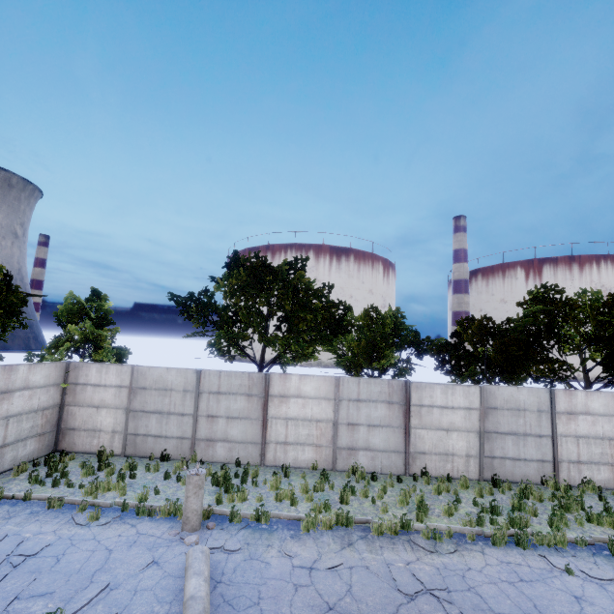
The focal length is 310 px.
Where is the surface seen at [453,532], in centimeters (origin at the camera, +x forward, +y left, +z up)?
(862, -409, -629)

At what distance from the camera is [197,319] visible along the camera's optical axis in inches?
609

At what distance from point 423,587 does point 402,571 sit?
52 cm

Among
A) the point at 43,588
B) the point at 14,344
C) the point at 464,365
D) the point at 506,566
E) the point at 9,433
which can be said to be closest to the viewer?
the point at 43,588

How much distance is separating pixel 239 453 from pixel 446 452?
27.3ft

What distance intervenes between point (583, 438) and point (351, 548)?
11.0 meters

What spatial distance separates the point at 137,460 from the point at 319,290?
10298mm

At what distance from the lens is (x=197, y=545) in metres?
6.85

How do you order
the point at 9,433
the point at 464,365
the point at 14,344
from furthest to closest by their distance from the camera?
the point at 14,344
the point at 464,365
the point at 9,433

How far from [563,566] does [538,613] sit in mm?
2124

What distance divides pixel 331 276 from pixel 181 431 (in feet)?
220

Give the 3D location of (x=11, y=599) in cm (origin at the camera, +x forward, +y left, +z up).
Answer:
(565, 541, -536)

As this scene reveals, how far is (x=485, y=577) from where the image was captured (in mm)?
6925

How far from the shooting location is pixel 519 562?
7513 millimetres

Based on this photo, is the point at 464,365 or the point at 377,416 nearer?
the point at 377,416

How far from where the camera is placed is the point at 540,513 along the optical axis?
32.5 feet

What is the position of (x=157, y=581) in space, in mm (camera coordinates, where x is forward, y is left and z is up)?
(6307, 3058, -5612)

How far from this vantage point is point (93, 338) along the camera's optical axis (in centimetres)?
1478

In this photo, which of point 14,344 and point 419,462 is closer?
point 419,462

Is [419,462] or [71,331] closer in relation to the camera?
[419,462]

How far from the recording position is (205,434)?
12751 millimetres

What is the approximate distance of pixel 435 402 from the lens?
12501 millimetres

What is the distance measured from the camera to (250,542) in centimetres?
770
